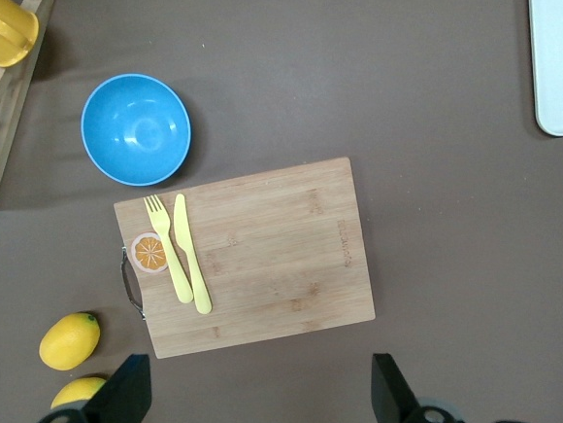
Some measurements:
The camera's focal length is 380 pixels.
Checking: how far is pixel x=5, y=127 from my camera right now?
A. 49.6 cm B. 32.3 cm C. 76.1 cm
A
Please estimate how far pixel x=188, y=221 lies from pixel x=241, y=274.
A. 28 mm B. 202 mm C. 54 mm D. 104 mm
D
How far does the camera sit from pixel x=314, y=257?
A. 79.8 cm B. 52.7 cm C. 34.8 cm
B
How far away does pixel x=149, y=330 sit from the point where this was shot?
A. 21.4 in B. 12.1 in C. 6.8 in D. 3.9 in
A
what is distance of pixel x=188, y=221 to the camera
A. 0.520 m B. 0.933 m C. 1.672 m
A
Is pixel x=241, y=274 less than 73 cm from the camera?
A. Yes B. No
A
